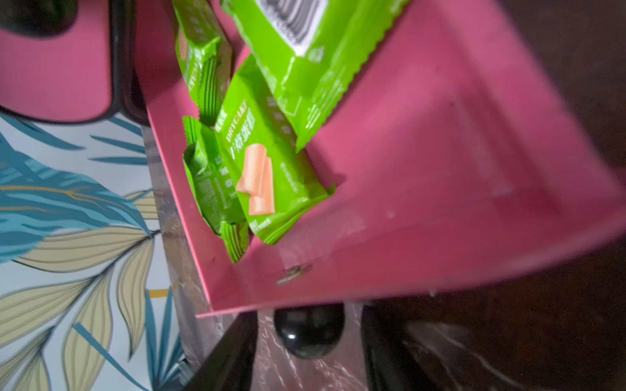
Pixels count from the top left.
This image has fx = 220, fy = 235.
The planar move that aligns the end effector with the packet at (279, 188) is 0.013 m left and 0.048 m up.
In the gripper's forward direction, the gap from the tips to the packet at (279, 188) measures 0.021 m.
